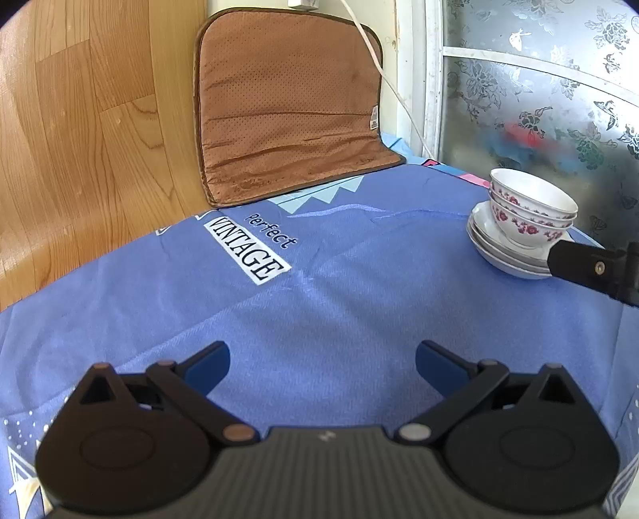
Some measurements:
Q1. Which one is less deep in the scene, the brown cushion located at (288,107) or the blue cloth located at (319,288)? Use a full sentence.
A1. The brown cushion located at (288,107) and the blue cloth located at (319,288) differ in depth, and the closer of them is the blue cloth.

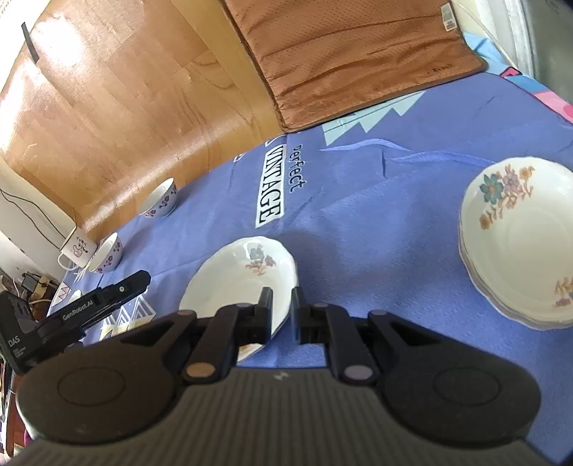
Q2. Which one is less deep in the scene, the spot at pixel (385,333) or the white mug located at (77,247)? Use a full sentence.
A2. The spot at pixel (385,333) and the white mug located at (77,247) differ in depth, and the closer of them is the spot at pixel (385,333).

